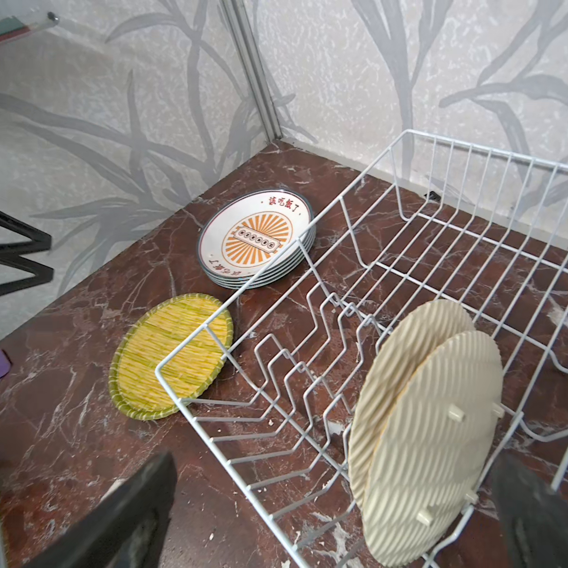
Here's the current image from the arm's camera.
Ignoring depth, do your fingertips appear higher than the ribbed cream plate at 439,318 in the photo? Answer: Nope.
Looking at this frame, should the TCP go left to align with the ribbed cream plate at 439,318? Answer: Nope
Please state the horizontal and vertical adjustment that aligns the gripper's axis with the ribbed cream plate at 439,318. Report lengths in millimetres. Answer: 82 mm to the right; 41 mm down.
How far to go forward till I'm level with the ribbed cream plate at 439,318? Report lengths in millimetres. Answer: About 145 mm.
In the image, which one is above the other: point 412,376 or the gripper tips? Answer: Point 412,376.
